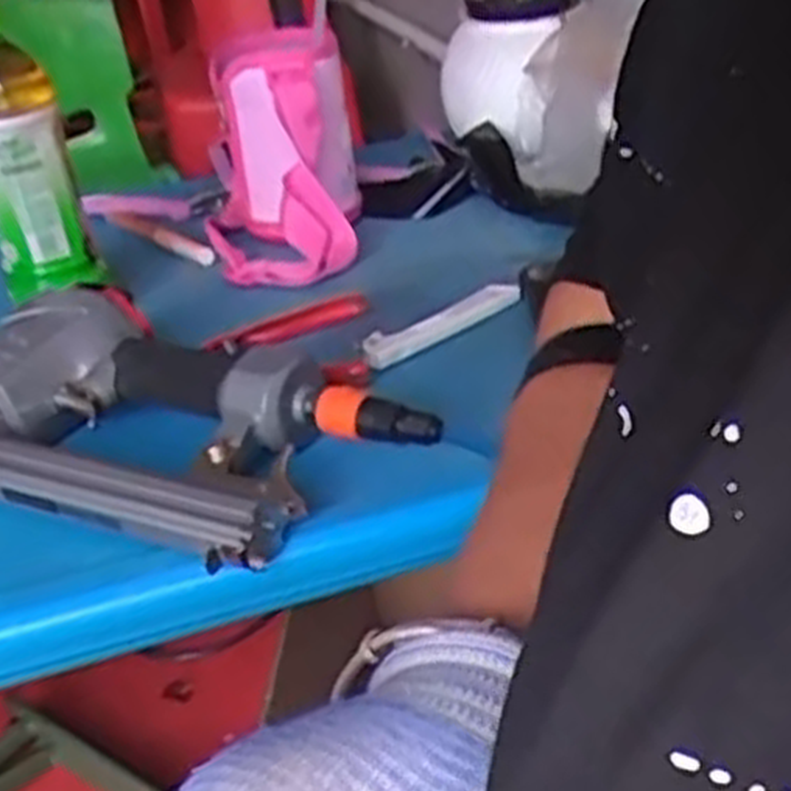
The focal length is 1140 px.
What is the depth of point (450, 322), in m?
0.715
